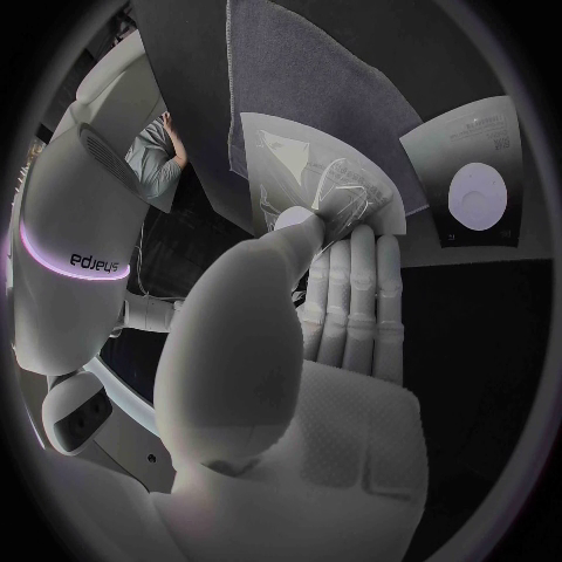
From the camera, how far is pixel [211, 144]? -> 28.6 centimeters
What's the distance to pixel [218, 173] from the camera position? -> 39.4 centimeters
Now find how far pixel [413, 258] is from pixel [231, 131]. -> 39.7 centimeters
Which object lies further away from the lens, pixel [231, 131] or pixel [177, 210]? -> Pixel [177, 210]
